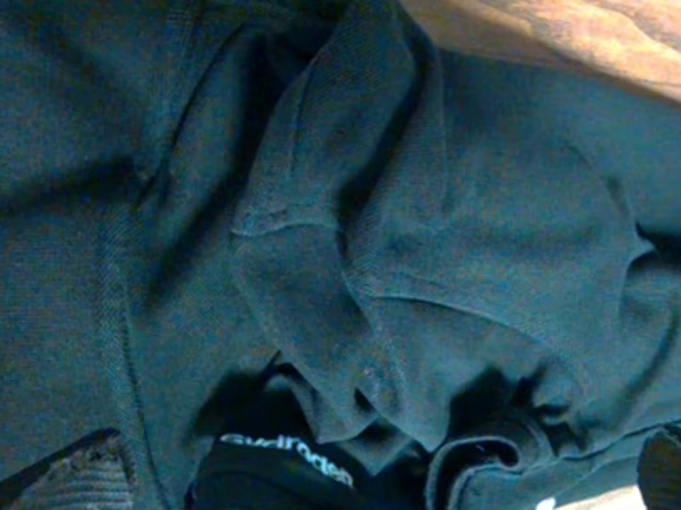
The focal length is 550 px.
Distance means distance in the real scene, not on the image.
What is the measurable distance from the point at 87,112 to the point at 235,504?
4.55 inches

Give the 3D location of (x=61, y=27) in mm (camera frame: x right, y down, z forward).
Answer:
(-73, -60, 150)

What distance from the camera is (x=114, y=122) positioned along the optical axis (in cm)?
15.7

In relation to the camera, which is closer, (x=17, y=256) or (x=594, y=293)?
(x=17, y=256)

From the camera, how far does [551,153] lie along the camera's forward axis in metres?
0.169

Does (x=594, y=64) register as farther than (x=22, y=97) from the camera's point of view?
Yes

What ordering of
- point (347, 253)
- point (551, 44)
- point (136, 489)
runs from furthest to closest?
point (551, 44) → point (136, 489) → point (347, 253)

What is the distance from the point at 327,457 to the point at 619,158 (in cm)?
15.0

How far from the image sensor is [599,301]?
0.178 metres

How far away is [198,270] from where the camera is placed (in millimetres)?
150

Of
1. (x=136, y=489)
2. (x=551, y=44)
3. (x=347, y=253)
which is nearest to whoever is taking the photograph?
(x=347, y=253)

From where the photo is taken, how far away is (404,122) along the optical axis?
0.451 ft

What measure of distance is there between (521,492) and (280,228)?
144 mm

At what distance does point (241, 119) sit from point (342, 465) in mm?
114

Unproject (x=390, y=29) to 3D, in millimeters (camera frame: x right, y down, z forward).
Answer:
(13, -57, 137)

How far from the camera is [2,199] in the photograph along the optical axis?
154mm

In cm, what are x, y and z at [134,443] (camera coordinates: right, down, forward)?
(-5.9, 5.5, 16.1)

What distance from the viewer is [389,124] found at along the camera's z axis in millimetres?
136

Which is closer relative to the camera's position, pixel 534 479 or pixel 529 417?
pixel 529 417

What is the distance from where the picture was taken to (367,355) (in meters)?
0.155

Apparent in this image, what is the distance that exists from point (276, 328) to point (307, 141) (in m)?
0.052

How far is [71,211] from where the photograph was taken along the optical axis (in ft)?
0.502

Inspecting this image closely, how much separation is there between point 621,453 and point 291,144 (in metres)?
0.197
